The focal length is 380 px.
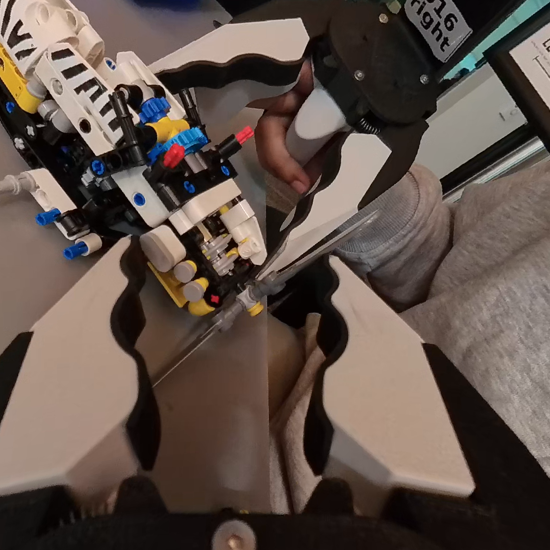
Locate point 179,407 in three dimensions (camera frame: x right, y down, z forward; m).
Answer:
(-0.042, 0.057, 0.155)

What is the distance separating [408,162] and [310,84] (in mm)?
74

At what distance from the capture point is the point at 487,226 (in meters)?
0.327

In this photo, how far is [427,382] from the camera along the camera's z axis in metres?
0.082

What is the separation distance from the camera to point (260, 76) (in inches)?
8.06

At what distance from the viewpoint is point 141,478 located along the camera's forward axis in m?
0.058

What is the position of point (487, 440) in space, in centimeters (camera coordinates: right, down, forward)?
(3.7, 3.0, 7.1)

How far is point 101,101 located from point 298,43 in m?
0.117

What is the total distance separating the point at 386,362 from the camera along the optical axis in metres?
0.086

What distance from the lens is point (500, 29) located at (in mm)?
3837

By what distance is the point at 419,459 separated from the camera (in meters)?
0.066

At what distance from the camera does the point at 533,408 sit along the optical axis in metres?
0.224

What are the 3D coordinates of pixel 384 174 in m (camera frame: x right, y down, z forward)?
(0.055, -0.052, 0.206)

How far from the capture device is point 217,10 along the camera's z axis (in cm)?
46.4
